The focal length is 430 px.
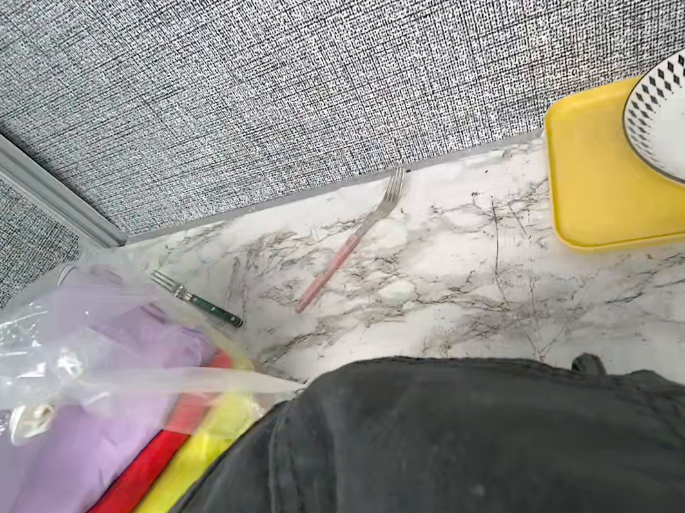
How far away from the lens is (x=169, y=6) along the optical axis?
0.547 meters

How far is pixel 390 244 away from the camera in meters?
0.549

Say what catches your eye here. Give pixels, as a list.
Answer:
- green-handled fork [198, 302]

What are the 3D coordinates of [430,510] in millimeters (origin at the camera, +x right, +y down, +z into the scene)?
(19, 51, 88)

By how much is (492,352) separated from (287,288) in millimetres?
301

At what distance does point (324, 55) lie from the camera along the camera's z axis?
53.0 cm

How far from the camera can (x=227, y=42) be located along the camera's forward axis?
0.557m

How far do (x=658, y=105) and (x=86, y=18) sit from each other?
674mm

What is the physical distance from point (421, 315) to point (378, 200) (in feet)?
0.671

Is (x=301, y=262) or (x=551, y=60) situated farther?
(x=301, y=262)

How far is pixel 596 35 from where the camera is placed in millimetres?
423

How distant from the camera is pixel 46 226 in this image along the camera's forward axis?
32.31 inches

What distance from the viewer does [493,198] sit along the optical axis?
50.8 centimetres

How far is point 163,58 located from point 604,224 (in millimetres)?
559

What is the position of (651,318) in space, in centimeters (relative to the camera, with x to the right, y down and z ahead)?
(26.1, 4.9, 33.3)

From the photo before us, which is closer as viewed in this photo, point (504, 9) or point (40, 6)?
point (504, 9)

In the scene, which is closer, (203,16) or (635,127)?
(635,127)

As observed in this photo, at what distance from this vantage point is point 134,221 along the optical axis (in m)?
0.844
